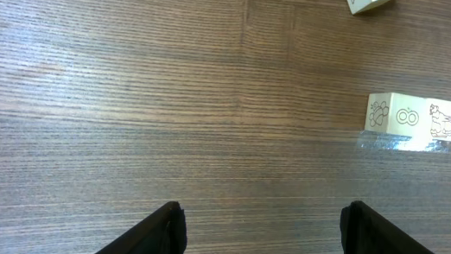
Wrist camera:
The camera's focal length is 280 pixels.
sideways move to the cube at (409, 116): 105mm to the right.
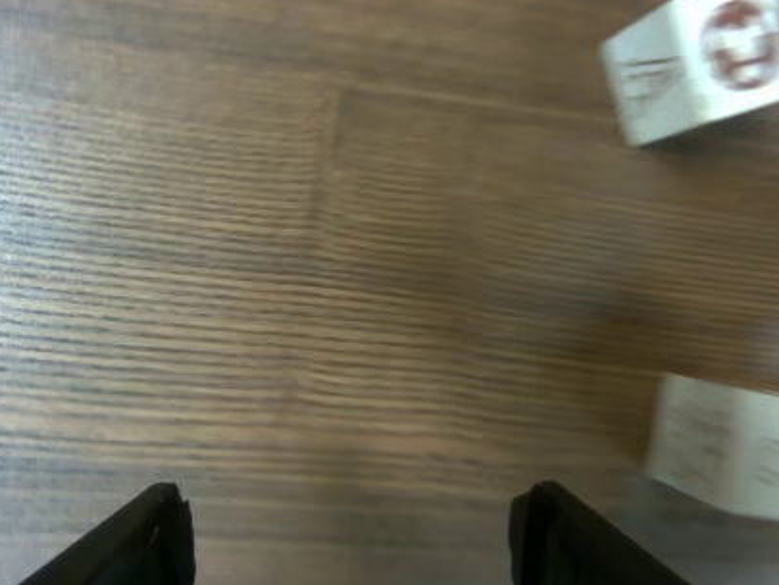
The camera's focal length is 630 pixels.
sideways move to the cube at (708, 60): 82mm to the right.
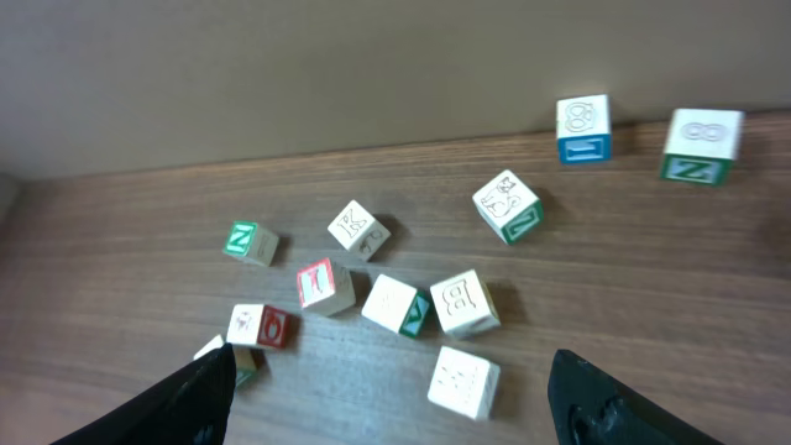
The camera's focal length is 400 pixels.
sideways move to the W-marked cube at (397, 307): 3mm to the right.
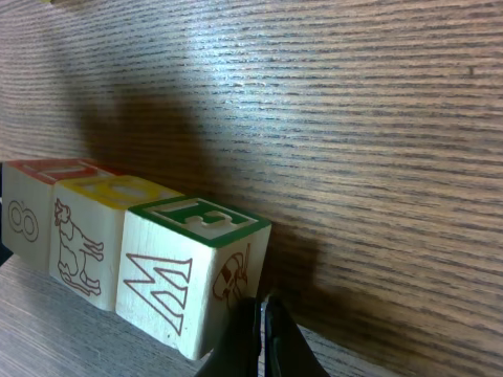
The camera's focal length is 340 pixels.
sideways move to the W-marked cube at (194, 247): 14mm to the left.
